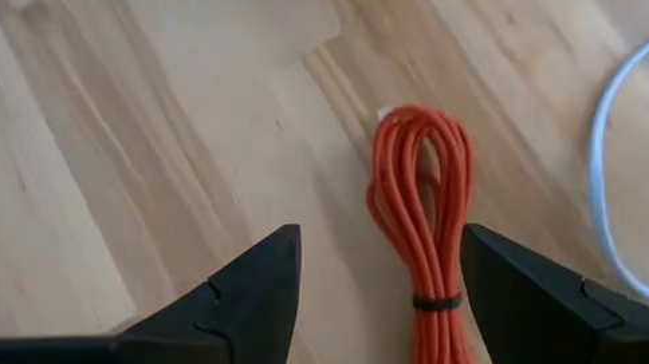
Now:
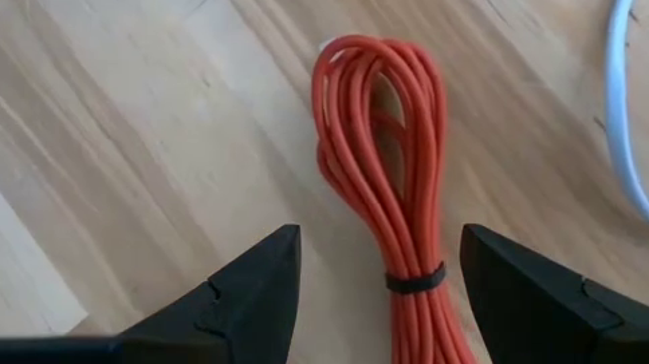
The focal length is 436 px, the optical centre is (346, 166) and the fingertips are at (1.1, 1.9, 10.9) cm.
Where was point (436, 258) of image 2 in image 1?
[458, 284]
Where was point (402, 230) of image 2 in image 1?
[434, 260]
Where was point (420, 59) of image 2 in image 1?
[458, 127]
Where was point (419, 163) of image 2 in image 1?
[451, 207]
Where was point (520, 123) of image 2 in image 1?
[524, 190]
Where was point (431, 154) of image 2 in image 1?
[461, 199]
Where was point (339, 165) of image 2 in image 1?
[389, 200]
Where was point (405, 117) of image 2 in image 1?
[441, 171]
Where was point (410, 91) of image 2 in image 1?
[449, 150]
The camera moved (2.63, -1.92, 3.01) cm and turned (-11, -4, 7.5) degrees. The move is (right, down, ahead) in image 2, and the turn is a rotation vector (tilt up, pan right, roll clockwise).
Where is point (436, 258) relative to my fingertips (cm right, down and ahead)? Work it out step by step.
Same point in image 1: (458, 284)
Lens distortion: small
Without the rotation = (458, 284) rotated by (11, 4, -7.5) degrees = (496, 182)
Parallax in y = 182 - 258 = -76 px
Pixels from centre = 182 - 166 = 16 px
Depth = (focal length * move down - pixels from centre * move ahead) / parallax = (436 * (-1.92) - 16 * 3.01) / (-76) = (-837.12 - 48.16) / (-76) = -885.28 / (-76) = 11.6 cm
Right of the camera = (x - centre x) * depth / focal length = (436 - 346) * 11.6 / 436 = 2.4 cm
Down from the camera = (y - centre y) * depth / focal length = (258 - 166) * 11.6 / 436 = 2.4 cm
From the fingertips = (right, down, depth) - fingertips = (2.4, 2.4, 11.6) - (1.1, 1.9, 10.9) = (1.3, 0.5, 0.7) cm
Between the fingers? yes
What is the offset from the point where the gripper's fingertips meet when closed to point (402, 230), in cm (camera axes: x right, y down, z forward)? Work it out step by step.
Same point in image 1: (434, 260)
Lens distortion: small
Without the rotation = (434, 260) rotated by (11, 4, -7.5) degrees = (470, 162)
Parallax in x = 470 - 402 = 68 px
Pixels from centre = 470 - 346 = 124 px
Depth = (focal length * move right - pixels from centre * move ahead) / parallax = (436 * 2.63 - 124 * 3.01) / 68 = (1146.68 - 373.24) / 68 = 773.44 / 68 = 11.4 cm
Right of the camera = (x - centre x) * depth / focal length = (402 - 346) * 11.4 / 436 = 1.5 cm
Down from the camera = (y - centre y) * depth / focal length = (230 - 166) * 11.4 / 436 = 1.7 cm
From the fingertips = (right, down, depth) - fingertips = (1.5, 1.7, 11.4) - (1.1, 1.9, 10.9) = (0.4, -0.2, 0.5) cm
Between the fingers? maybe
